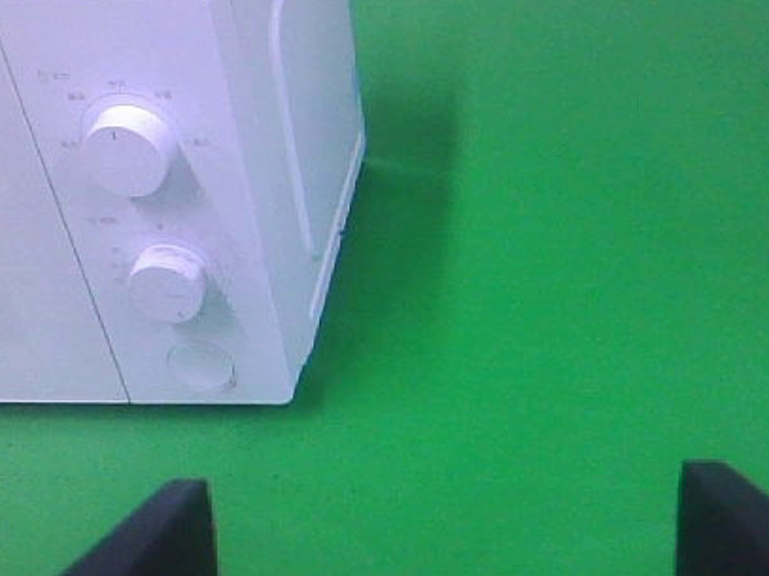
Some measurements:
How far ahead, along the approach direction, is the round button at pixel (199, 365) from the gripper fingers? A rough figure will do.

353 mm

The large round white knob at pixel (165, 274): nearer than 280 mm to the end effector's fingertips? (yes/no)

no

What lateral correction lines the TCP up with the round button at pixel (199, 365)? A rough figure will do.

left 116 mm

